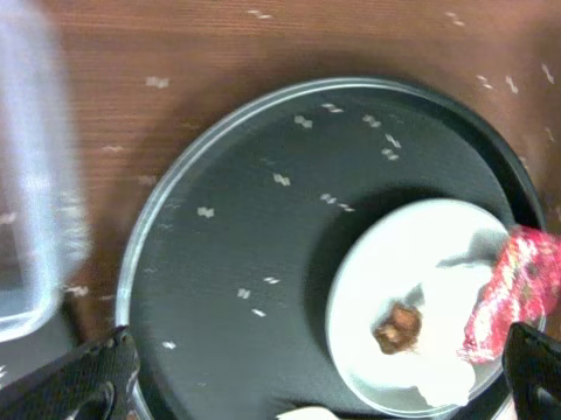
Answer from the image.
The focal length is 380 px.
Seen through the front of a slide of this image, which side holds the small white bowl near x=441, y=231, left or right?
right

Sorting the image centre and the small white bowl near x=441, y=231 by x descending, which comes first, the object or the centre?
the object

